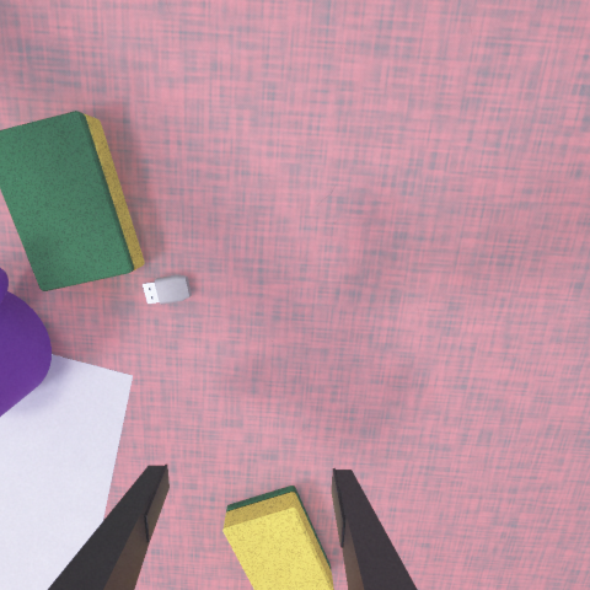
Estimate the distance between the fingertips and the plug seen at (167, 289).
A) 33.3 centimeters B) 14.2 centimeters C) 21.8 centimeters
B
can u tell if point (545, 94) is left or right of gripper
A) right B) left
A
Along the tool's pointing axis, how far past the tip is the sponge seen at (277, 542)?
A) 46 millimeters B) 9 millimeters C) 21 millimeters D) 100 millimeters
D
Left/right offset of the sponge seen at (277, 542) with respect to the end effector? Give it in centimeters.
right by 1.1 centimeters
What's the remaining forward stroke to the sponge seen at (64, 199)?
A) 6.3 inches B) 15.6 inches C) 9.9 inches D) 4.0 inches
D
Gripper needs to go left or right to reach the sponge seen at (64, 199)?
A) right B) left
B
